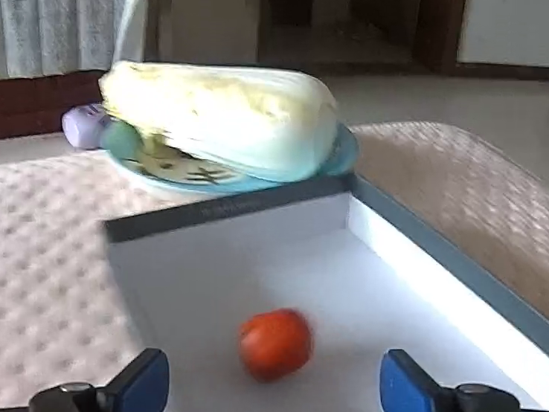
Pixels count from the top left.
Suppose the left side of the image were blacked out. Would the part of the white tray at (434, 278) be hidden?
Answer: no
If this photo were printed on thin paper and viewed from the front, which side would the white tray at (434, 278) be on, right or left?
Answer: right
